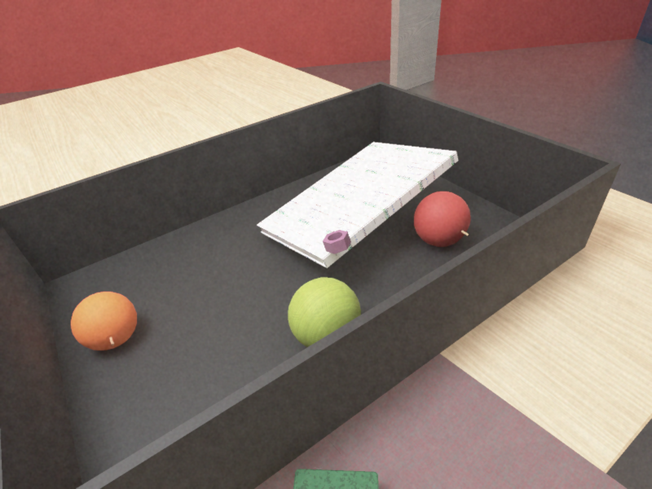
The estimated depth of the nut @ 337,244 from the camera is 42.6 centimeters.
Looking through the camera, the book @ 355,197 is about 52.0 centimeters away.
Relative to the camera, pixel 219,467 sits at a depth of 28.3 centimeters.
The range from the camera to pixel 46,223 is 50.5 centimeters.
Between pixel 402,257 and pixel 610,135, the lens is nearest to pixel 402,257.
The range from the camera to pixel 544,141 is 49.4 centimeters.
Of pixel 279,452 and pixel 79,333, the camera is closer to pixel 279,452.
